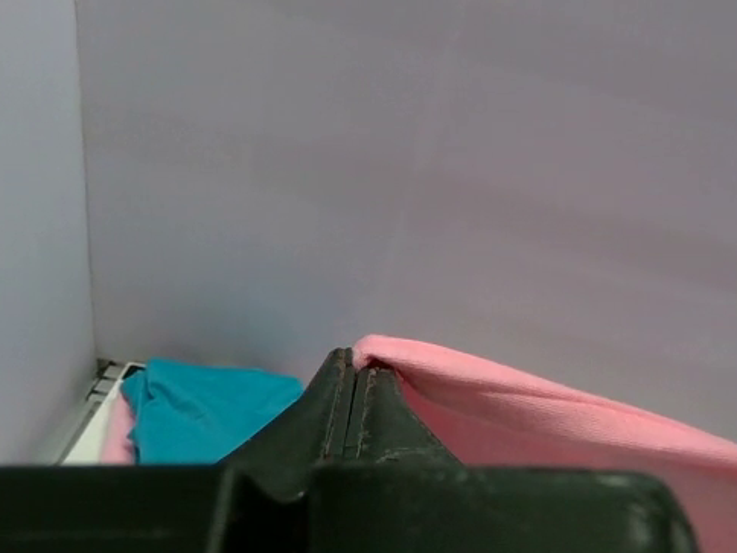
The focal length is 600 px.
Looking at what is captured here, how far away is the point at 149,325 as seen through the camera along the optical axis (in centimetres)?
82.9

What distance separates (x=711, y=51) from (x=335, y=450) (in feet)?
2.212

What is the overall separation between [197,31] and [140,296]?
354mm

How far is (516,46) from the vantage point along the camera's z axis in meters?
0.613

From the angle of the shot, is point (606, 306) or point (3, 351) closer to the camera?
point (3, 351)

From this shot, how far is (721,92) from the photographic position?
2.034 ft

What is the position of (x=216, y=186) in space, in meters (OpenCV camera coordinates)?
(-0.178, -0.106, 0.714)

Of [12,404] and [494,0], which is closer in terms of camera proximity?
[494,0]

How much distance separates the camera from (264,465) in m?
0.079

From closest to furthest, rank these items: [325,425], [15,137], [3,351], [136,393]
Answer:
[325,425], [15,137], [3,351], [136,393]

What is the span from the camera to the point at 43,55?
1.902 ft

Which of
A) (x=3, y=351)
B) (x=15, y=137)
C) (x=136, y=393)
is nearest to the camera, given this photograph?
(x=15, y=137)

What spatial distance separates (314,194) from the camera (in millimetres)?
712

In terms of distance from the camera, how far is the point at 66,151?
0.659m

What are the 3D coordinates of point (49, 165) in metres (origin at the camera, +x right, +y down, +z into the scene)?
(-0.332, -0.115, 0.631)

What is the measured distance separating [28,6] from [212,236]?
302mm

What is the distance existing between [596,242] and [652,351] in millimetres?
195

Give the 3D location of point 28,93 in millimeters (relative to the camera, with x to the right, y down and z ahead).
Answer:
(-316, -170, 566)

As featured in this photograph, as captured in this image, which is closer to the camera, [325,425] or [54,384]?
[325,425]

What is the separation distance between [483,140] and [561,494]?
663 millimetres

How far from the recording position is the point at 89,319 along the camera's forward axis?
80.7cm

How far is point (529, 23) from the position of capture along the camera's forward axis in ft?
1.971
